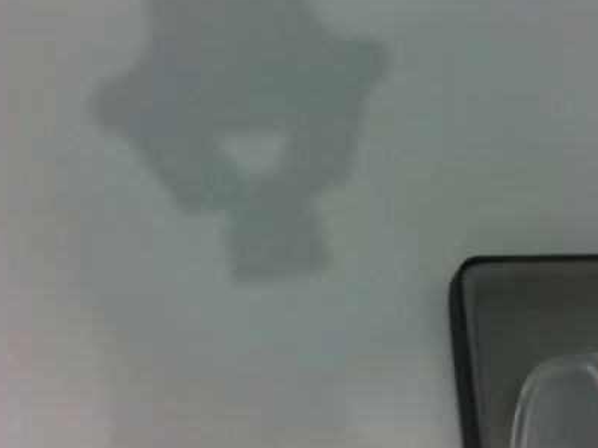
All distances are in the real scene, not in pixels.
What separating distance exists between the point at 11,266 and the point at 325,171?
0.327 feet

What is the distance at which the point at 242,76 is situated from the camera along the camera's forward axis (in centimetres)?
30.5

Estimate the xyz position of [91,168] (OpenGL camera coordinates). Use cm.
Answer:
(-6.5, 1.8, -29.1)

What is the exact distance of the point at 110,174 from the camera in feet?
0.95

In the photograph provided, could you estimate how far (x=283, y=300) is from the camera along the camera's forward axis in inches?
11.08

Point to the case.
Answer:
[550, 302]

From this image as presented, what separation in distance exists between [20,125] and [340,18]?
11.1 cm

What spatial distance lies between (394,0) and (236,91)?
65 mm

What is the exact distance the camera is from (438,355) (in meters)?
0.28

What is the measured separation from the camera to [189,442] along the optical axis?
266 millimetres

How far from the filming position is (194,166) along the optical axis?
29.4cm

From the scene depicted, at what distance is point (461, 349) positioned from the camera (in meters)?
0.27

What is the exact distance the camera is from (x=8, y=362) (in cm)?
27.0

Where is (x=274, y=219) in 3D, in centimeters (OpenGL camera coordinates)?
(-0.8, 0.1, -29.0)

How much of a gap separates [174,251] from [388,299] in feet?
0.22
